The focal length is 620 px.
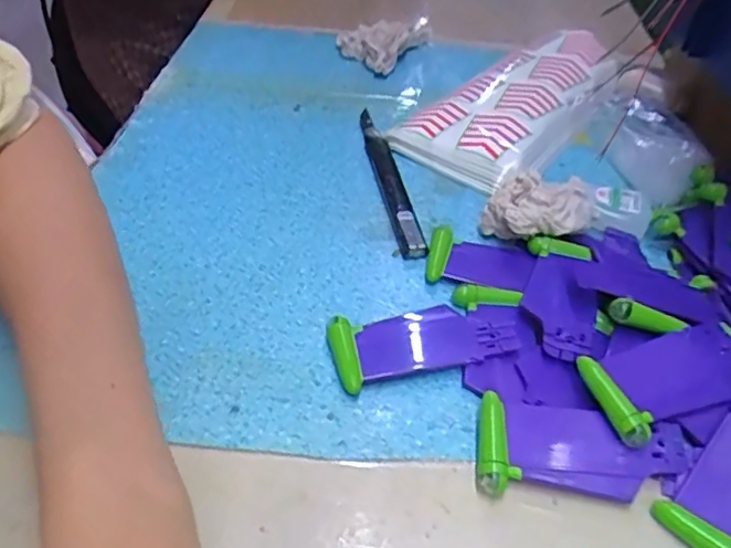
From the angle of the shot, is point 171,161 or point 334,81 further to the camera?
point 334,81

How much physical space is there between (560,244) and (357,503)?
189mm

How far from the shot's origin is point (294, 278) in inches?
13.54

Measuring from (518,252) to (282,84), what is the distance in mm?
249

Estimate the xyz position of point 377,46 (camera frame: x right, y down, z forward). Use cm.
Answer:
(0.9, -18.4, 50.3)

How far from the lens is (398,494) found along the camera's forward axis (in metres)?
0.262

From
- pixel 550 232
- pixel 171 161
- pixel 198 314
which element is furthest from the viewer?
pixel 171 161

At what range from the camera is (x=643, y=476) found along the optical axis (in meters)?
0.268

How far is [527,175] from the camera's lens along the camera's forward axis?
0.362 meters

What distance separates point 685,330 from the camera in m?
0.309

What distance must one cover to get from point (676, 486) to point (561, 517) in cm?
5.4

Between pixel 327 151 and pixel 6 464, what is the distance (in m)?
0.268

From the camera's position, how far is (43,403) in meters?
0.224

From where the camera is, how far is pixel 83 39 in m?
0.679

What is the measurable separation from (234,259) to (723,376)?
257 mm

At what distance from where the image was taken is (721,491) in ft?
0.870

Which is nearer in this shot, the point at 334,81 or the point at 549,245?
the point at 549,245

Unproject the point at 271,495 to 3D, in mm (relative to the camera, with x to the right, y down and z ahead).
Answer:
(-39, 91, 256)

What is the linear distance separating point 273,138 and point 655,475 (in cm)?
31.3

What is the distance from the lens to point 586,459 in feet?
0.883

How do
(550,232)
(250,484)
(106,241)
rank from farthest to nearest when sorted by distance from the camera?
(550,232) → (106,241) → (250,484)

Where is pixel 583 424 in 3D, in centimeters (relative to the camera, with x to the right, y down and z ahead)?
(9.7, 6.7, 27.5)
